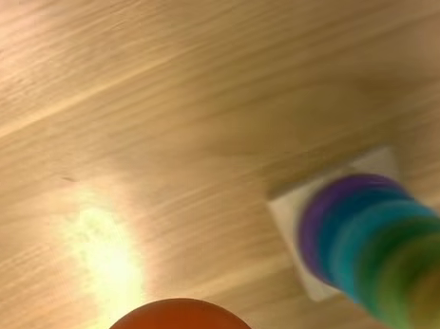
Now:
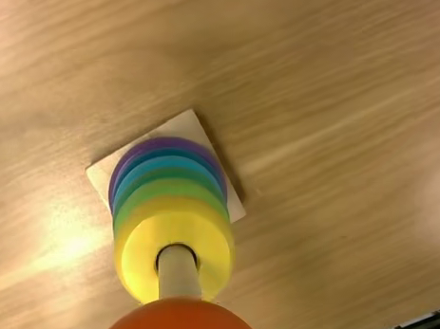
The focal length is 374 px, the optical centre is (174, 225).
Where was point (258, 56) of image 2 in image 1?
out of view
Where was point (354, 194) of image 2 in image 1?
out of view
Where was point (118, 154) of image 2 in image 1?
[309, 187]
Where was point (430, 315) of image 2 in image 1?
out of view
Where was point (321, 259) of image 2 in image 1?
out of view
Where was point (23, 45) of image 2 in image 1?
[217, 71]
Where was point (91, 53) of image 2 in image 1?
[285, 83]
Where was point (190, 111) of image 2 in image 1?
[388, 147]
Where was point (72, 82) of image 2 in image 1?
[261, 110]
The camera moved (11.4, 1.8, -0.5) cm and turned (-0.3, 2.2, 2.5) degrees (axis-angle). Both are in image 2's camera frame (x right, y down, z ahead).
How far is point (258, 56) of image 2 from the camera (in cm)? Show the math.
Same point in image 1: out of view, so can't triangulate
Depth by eye ≈ 25.2 cm
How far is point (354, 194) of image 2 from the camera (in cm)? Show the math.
Same point in image 1: out of view, so can't triangulate
Depth by eye ≈ 28.5 cm
